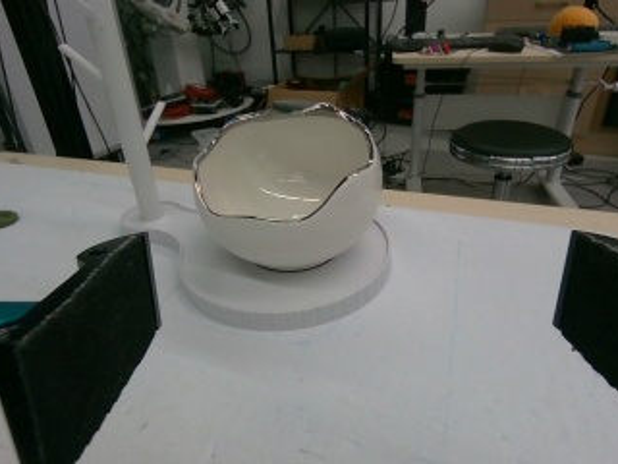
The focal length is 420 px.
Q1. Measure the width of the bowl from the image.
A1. approx. 12.3 cm

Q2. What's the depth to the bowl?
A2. approx. 33.6 cm

